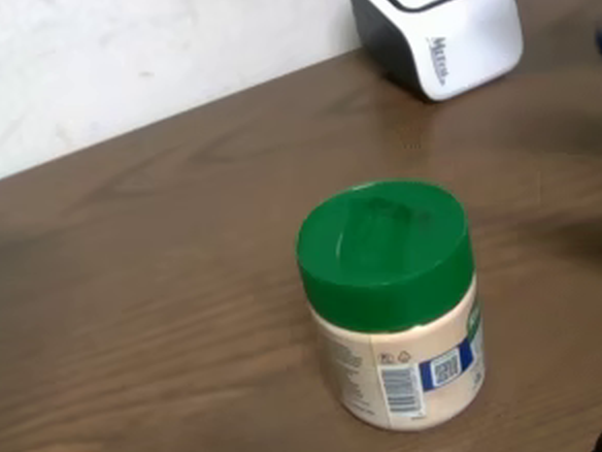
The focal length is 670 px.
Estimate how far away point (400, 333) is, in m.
0.244
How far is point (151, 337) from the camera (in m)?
0.372
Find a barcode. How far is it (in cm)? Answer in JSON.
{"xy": [403, 391], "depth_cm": 26.1}
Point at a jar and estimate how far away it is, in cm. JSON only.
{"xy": [384, 250], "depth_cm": 24.7}
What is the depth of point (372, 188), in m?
0.276
